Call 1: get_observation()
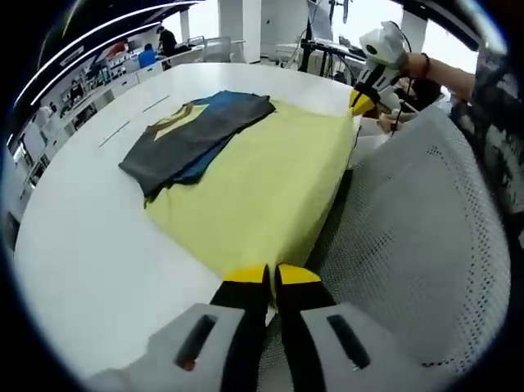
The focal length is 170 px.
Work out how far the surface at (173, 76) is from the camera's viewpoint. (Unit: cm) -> 64.3
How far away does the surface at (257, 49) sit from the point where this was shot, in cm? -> 346.2
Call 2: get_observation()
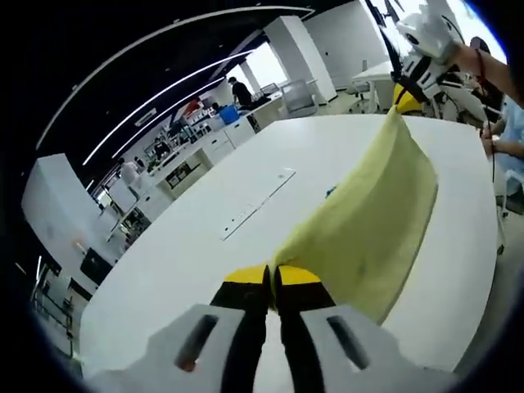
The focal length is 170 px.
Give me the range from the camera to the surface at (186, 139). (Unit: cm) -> 511.8
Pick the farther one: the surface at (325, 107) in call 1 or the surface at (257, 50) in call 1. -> surface at (257, 50) in call 1
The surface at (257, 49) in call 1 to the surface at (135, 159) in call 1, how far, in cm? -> 496.1
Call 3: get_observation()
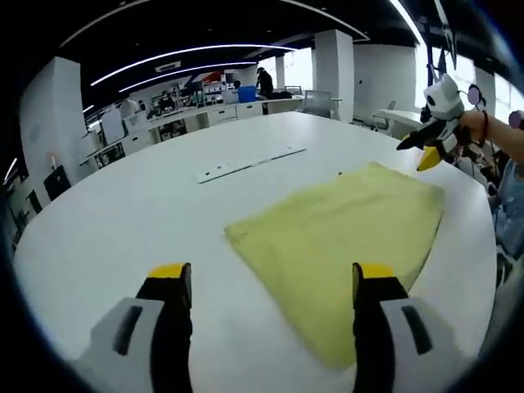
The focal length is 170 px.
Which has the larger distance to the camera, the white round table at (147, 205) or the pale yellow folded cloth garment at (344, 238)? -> white round table
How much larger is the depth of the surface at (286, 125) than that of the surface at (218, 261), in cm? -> 55.1
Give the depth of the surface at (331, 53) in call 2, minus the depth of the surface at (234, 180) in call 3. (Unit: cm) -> 309.6
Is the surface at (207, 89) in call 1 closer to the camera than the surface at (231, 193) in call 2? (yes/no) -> Yes
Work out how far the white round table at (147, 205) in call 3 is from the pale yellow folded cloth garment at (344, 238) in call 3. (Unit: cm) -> 35.7
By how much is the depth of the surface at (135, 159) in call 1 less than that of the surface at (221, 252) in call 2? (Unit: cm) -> 15.2
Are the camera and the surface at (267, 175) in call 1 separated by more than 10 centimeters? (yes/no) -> Yes
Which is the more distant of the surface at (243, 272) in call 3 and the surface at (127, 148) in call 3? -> surface at (127, 148) in call 3
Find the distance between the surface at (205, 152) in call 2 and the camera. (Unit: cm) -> 217.3
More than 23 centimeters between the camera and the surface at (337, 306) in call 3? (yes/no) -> No
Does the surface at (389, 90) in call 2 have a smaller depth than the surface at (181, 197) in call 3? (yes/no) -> No
